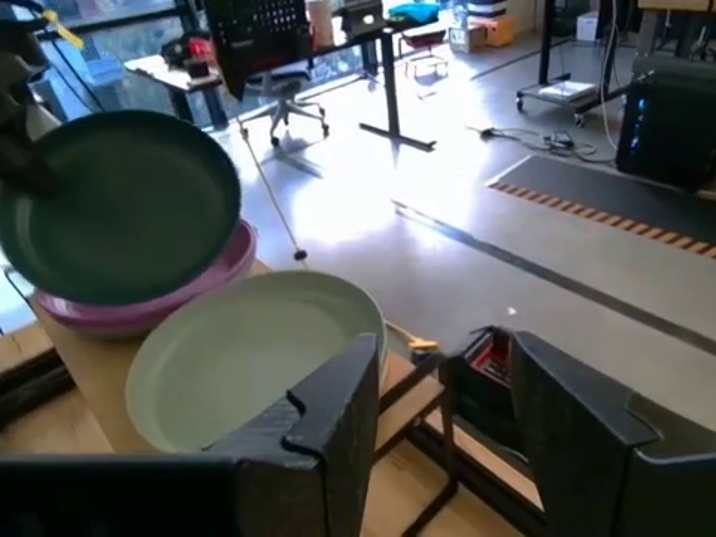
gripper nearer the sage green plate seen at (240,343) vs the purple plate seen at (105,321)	the sage green plate
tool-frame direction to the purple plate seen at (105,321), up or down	down
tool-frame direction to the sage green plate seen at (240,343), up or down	down
